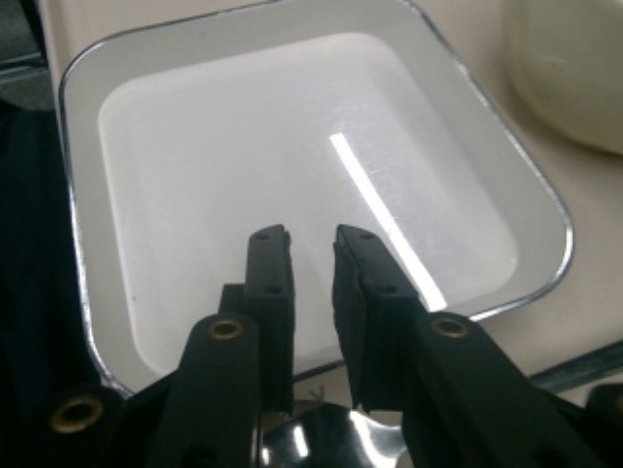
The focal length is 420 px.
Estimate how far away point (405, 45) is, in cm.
19.7
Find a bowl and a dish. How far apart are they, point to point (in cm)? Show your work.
Bowl: pixel (600, 67), depth ≈ 12.8 cm
Dish: pixel (252, 147), depth ≈ 17.0 cm
Offset across the image ≈ 11.0 cm
Depth offset = 17.0 − 12.8 = 4.2 cm
Distance = √(offset across the image² + depth offset²) = √(11.0² + 4.2²) = 11.8 cm
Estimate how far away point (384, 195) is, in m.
0.16
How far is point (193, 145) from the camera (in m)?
0.17
